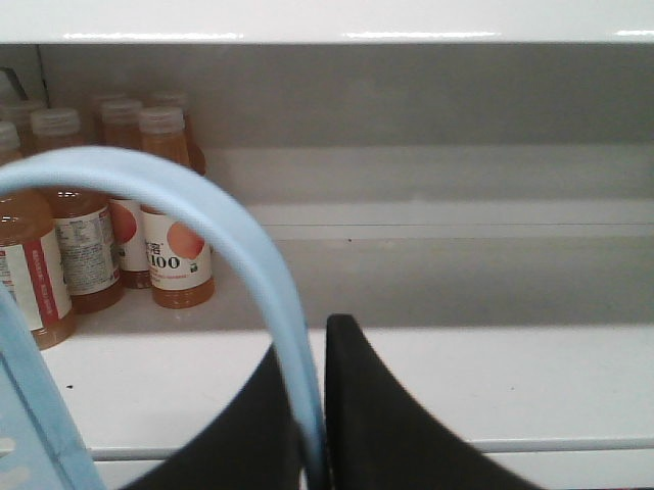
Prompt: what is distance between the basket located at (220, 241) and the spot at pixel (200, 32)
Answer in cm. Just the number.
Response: 17.7

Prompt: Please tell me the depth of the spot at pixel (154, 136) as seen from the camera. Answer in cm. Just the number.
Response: 46.8

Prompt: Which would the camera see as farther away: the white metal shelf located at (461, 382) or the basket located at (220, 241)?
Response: white metal shelf

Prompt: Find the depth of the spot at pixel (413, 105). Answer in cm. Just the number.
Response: 60.8

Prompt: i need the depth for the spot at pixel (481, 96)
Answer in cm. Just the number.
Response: 60.4

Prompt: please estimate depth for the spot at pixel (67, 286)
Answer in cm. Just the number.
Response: 47.6

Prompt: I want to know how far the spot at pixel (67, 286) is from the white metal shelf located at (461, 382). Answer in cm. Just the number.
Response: 36.2

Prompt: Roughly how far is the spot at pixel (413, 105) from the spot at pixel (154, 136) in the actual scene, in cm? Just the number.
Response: 30.8

